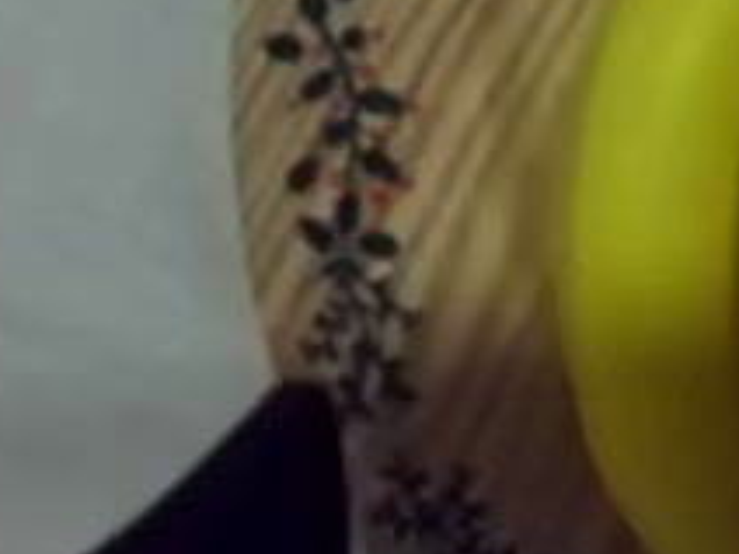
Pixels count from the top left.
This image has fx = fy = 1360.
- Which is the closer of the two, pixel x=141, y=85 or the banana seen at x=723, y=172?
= banana seen at x=723, y=172
